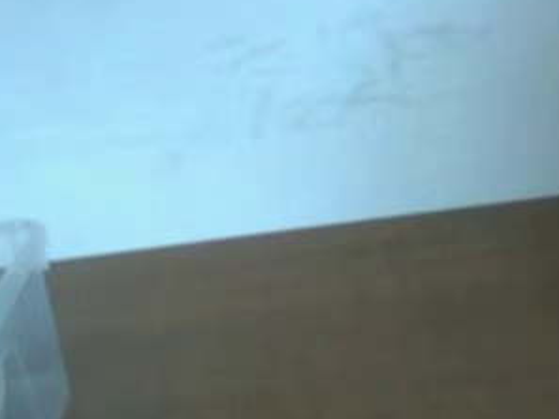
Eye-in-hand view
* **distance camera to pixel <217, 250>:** 64.5 centimeters.
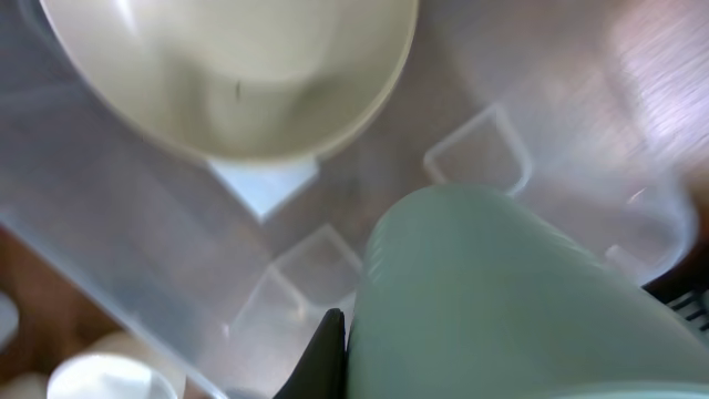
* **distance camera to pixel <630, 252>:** 34.1 centimeters.
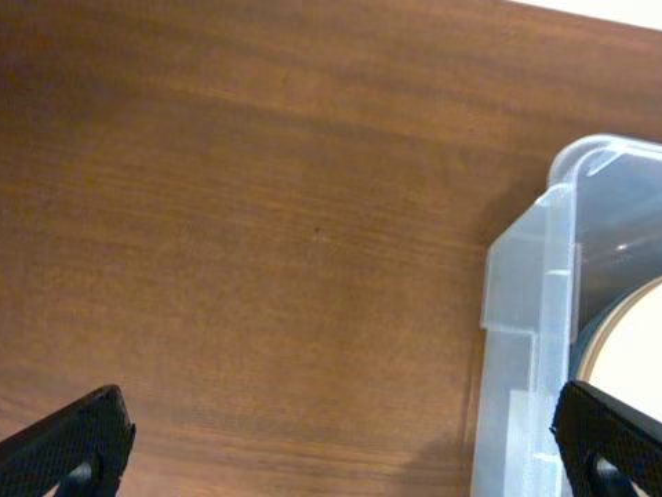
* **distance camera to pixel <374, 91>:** 37.3 centimeters.
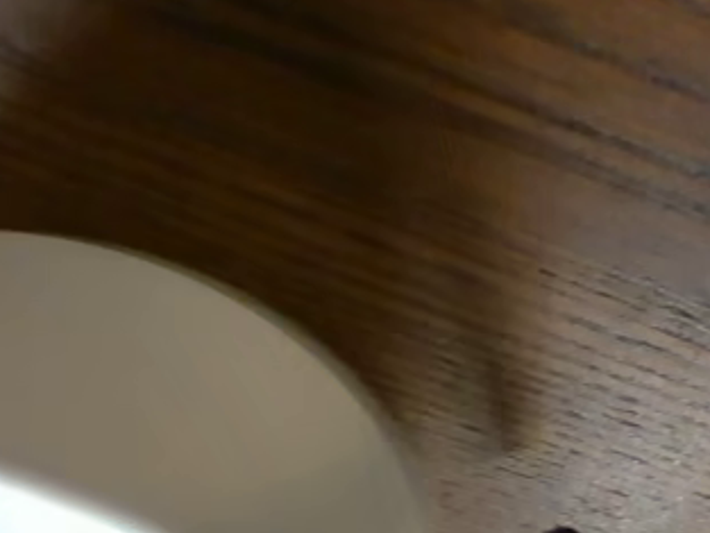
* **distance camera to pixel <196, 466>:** 7.7 centimeters.
